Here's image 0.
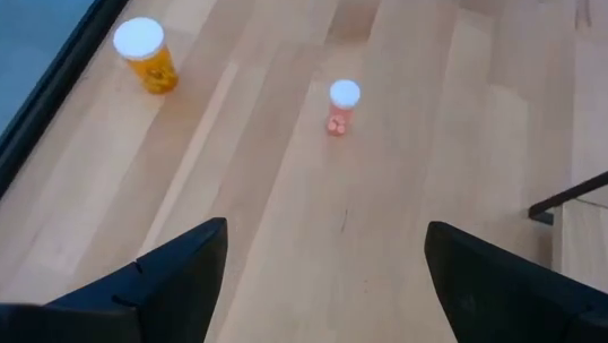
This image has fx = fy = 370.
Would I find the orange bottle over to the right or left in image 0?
left
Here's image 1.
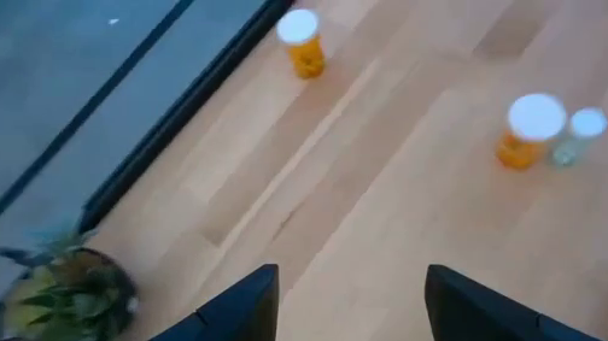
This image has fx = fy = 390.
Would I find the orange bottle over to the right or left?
right
